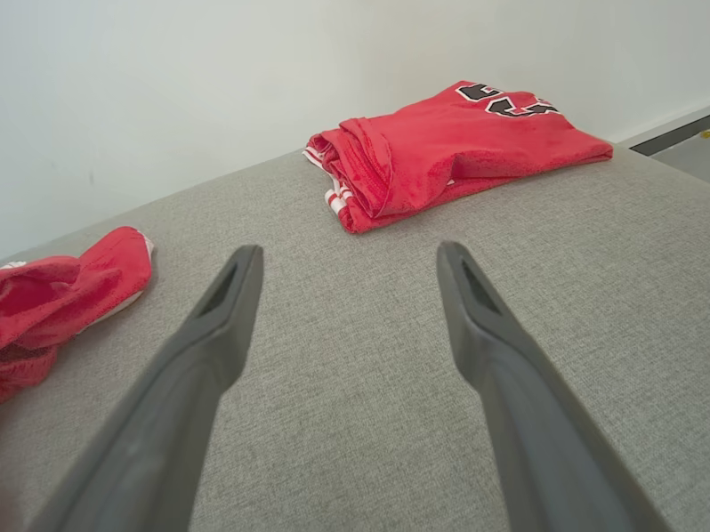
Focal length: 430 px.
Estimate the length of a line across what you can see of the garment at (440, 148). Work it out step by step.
True size: about 19.5 cm
Edges: (333, 180), (559, 113)
Size in pixels = sqrt((559 - 333)^2 + (180 - 113)^2) = 236 px
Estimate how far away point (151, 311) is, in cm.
27.8
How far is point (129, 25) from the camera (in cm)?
53.6
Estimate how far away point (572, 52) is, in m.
0.736
